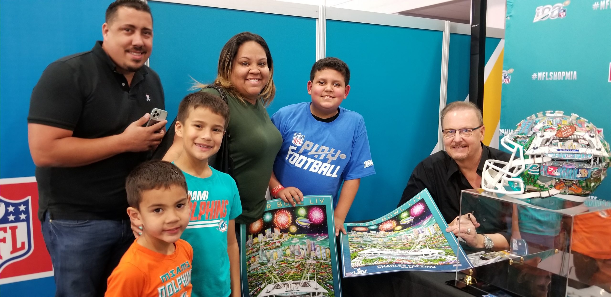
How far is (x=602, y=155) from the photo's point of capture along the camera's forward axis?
1309 mm

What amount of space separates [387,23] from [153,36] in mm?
1603

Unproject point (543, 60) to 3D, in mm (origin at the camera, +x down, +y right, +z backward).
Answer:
(-581, 1574, -2648)

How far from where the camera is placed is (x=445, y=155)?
2.21 metres

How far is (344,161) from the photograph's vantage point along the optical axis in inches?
79.3

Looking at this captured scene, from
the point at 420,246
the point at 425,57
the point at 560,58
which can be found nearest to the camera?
the point at 420,246

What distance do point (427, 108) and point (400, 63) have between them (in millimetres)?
433

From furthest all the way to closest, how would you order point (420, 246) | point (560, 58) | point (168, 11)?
point (560, 58)
point (168, 11)
point (420, 246)

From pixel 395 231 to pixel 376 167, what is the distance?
119cm

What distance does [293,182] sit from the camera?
196 cm

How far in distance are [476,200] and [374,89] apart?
60.0 inches

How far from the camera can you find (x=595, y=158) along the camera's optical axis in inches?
51.3

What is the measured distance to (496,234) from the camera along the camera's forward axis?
1.43 meters

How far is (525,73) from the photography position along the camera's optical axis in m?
2.77

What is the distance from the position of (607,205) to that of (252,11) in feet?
6.31

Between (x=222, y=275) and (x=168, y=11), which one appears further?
(x=168, y=11)

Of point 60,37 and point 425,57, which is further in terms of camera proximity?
point 425,57

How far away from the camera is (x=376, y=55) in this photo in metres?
2.85

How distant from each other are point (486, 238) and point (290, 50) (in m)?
1.60

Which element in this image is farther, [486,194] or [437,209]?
[437,209]

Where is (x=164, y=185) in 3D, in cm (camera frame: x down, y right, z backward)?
(11, -42, -119)

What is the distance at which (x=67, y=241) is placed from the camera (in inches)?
56.6

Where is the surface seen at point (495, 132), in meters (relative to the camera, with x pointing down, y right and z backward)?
(-0.13, 1.60, -3.35)
